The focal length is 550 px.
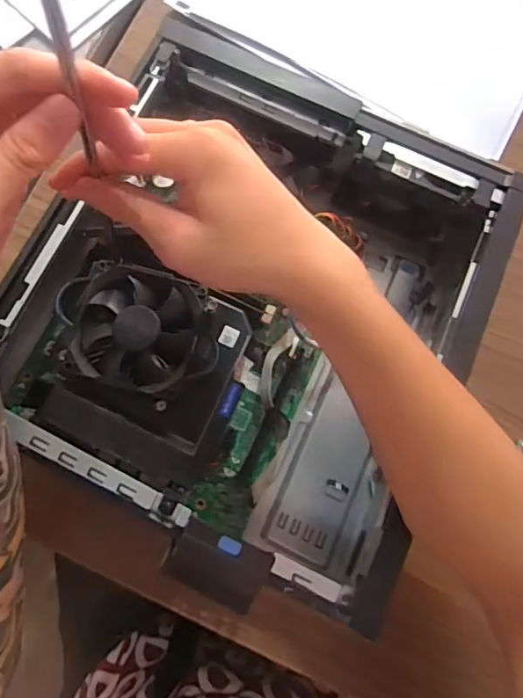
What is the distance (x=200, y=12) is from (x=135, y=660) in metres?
0.588

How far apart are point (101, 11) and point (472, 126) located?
35.3 centimetres

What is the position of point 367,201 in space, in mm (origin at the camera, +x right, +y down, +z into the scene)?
(83, -119, 431)

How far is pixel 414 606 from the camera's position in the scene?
43.5 centimetres

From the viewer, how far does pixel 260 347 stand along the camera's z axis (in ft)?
1.425

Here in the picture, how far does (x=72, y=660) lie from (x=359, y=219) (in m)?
0.565

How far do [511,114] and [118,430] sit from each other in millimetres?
423

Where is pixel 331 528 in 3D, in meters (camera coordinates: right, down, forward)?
(0.048, 0.126, 0.425)

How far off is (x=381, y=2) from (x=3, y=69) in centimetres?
45.0

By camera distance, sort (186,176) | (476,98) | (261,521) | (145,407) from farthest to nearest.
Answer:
(476,98) → (261,521) → (145,407) → (186,176)

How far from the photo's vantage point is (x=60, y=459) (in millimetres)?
325

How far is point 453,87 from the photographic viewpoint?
1.592 ft

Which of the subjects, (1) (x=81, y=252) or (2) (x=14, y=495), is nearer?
(2) (x=14, y=495)

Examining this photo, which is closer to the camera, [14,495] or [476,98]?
[14,495]

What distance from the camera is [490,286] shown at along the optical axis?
370 mm

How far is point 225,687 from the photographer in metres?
0.483

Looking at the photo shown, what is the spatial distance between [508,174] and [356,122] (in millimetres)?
111

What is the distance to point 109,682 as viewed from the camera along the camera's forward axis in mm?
523

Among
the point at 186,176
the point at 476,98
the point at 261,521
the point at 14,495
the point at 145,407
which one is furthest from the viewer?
the point at 476,98

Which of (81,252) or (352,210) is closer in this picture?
(81,252)

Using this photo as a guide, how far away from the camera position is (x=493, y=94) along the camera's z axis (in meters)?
0.479

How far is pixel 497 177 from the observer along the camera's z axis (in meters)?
0.383

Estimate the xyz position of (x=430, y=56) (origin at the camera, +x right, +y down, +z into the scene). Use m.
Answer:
(0.156, -0.273, 0.492)
